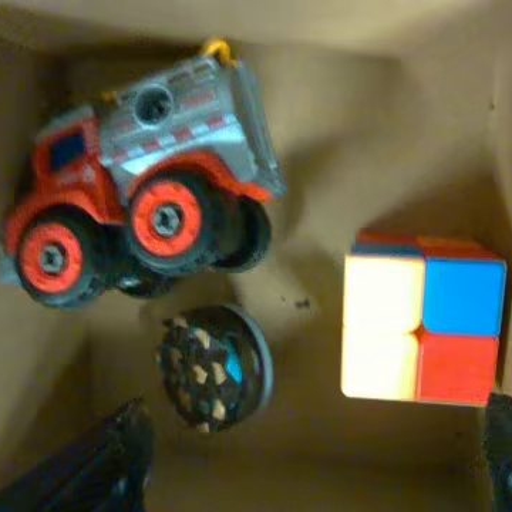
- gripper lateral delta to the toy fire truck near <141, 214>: 5.1 centimetres left
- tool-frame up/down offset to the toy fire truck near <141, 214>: 2.3 centimetres up
